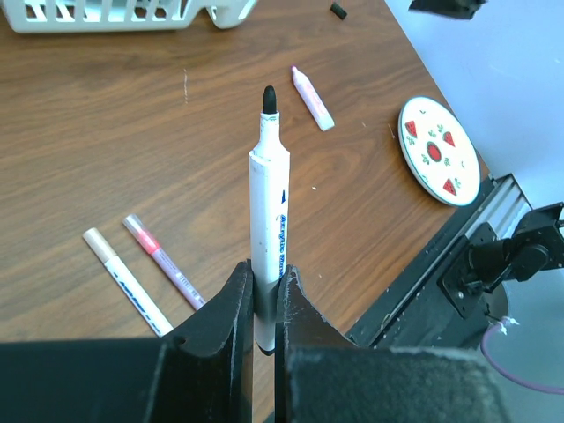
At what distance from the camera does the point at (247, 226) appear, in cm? about 37.1 centimetres
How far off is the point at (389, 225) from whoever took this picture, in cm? about 49.1 centimetres
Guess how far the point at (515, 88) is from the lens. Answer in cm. about 66.0 centimetres
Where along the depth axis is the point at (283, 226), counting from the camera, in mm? about 115 millimetres
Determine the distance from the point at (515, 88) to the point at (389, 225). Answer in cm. about 42.9 centimetres
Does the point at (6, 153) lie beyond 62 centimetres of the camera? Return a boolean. false
